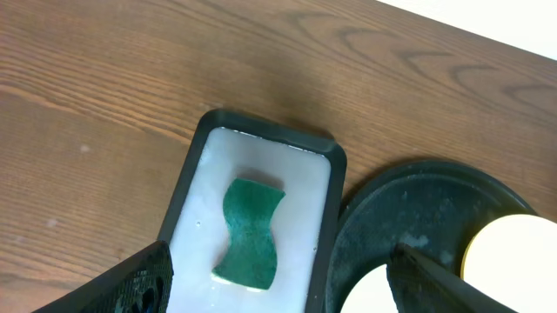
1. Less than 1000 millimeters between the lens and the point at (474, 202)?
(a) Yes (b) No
a
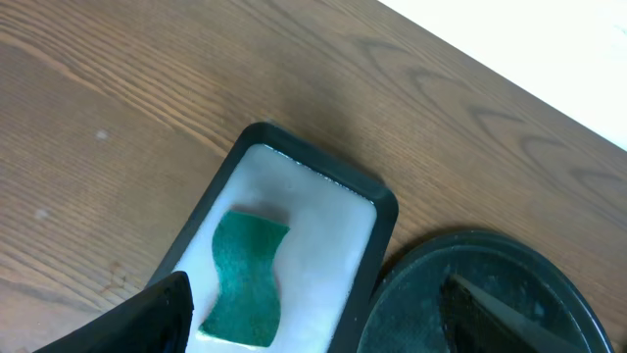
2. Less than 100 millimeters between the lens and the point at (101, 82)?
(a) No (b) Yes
a
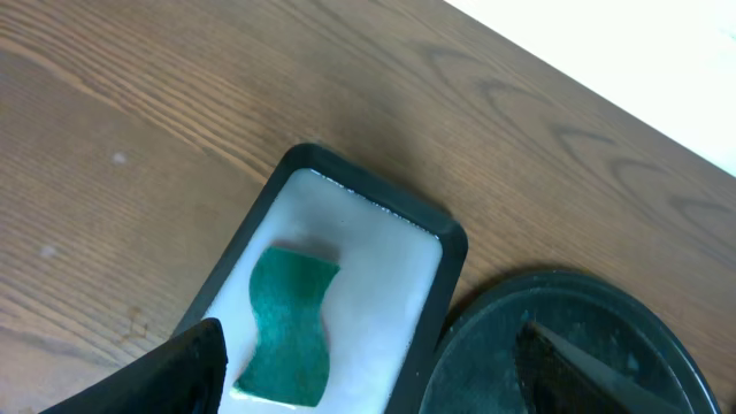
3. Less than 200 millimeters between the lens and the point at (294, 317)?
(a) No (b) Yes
a
